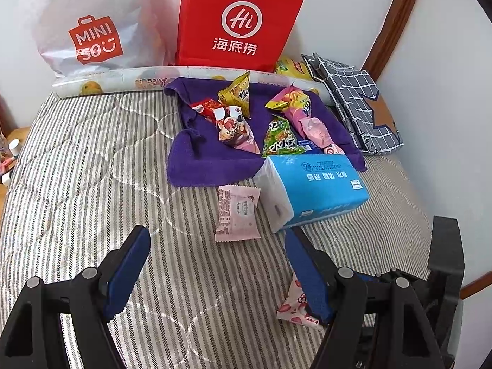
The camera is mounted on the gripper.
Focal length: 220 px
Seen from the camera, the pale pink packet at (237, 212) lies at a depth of 25.4 centimetres.
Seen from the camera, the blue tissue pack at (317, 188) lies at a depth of 24.7 centimetres.
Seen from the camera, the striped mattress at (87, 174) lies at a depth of 26.0 centimetres.
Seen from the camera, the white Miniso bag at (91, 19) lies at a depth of 24.9 centimetres.
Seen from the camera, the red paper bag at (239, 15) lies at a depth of 34.4 centimetres.
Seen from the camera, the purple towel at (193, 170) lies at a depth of 26.7 centimetres.
